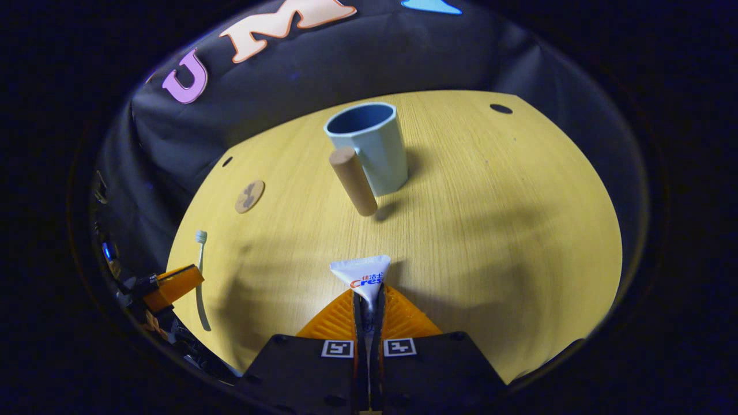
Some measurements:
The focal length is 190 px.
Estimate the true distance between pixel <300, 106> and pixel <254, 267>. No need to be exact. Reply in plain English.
Measured point to point, pixel <300, 106> and pixel <254, 267> are 51 centimetres apart.

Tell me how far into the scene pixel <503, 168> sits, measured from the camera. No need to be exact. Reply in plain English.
In camera coordinates, pixel <503, 168> has a depth of 20 centimetres.

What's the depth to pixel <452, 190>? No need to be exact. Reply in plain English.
Pixel <452, 190> appears at a camera distance of 20 centimetres.

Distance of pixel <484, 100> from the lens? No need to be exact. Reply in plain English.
Seen from the camera, pixel <484, 100> lies at a depth of 31 centimetres.

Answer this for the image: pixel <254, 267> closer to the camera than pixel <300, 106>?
yes

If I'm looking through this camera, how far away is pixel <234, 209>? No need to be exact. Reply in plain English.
The distance between the camera and pixel <234, 209> comes out to 31 centimetres.

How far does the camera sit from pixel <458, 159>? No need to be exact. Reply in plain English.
Pixel <458, 159> is at a depth of 23 centimetres.

